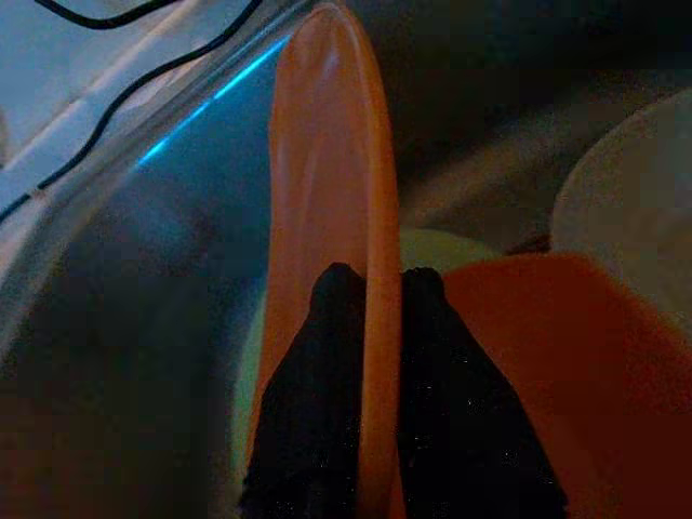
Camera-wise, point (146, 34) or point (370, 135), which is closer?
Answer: point (370, 135)
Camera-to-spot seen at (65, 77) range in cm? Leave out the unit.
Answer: 36.2
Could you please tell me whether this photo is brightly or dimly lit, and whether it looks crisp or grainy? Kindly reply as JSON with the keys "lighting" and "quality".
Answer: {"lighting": "dim", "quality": "grainy"}
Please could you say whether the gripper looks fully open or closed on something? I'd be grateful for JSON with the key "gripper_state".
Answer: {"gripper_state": "closed on something"}
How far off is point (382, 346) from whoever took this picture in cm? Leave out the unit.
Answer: 6.5
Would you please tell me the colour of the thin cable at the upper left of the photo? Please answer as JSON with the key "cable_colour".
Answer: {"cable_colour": "black"}
